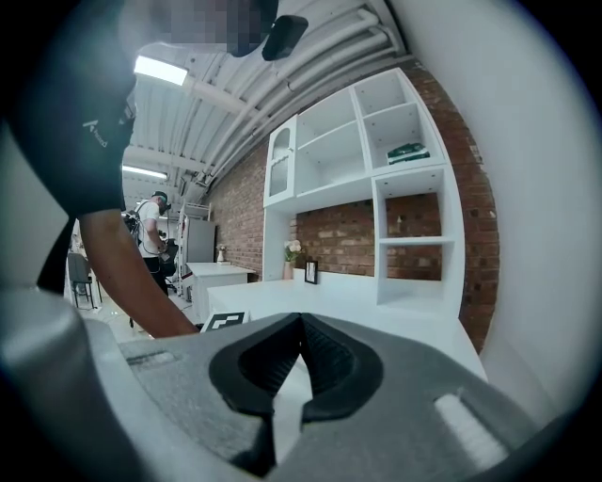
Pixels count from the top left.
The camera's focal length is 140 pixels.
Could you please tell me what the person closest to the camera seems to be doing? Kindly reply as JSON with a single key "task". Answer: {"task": "reaching an arm down toward the white desk, near a black-and-white marker"}
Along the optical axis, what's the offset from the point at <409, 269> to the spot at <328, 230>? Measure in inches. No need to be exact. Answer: Around 14 inches deeper.
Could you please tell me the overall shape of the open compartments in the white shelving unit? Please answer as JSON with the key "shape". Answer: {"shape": "rectangular"}
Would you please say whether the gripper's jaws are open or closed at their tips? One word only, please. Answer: Closed
